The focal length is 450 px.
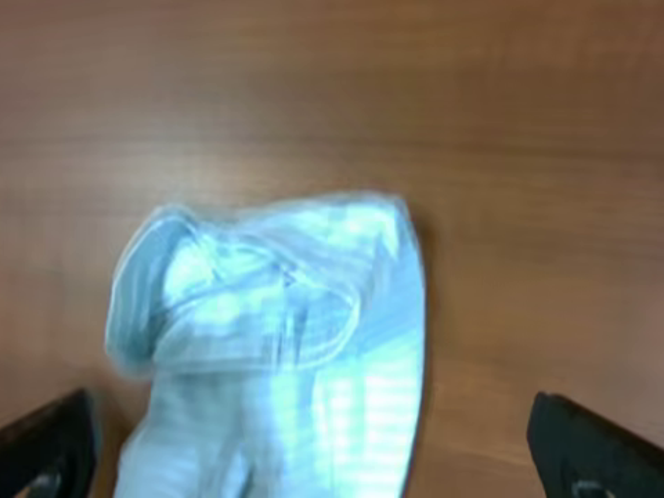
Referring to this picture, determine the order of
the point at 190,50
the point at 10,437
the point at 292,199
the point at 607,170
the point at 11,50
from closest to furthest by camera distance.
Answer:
the point at 10,437, the point at 607,170, the point at 292,199, the point at 190,50, the point at 11,50

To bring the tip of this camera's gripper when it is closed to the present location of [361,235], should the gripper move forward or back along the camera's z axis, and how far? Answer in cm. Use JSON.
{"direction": "forward", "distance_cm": 14.7}

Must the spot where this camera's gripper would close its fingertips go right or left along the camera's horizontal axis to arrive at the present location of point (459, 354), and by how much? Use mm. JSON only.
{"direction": "right", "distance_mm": 66}

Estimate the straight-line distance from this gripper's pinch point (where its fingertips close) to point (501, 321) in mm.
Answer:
154

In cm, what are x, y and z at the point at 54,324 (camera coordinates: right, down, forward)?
(-18.7, 5.1, 29.7)

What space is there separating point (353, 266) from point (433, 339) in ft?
0.185

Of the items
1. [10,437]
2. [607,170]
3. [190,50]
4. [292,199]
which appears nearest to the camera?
[10,437]

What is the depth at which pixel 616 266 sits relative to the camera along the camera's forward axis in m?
0.212

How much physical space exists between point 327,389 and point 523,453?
3.98 inches

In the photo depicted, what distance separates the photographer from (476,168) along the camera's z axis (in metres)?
0.232

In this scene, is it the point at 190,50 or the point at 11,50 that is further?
the point at 11,50

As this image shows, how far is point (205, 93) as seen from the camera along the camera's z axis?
10.96 inches

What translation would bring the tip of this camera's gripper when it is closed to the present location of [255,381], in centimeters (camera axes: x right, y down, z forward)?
(-4.2, 4.1, 16.1)

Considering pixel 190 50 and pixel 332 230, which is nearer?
pixel 332 230

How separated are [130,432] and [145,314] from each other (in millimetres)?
74

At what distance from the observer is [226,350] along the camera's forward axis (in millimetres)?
262

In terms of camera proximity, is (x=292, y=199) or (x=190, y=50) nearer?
(x=292, y=199)

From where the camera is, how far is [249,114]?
269mm

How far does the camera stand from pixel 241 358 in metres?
0.259

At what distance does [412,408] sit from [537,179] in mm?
132

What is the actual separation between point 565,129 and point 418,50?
0.285 feet

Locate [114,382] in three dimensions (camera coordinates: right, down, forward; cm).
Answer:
(-13.8, 8.5, 28.1)

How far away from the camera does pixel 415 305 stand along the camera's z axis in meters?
0.234

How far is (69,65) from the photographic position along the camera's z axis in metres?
0.310

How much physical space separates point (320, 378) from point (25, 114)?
0.930ft

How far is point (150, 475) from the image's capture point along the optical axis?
269 millimetres

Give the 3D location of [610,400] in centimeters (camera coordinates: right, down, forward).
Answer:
(12.9, 7.0, 20.8)
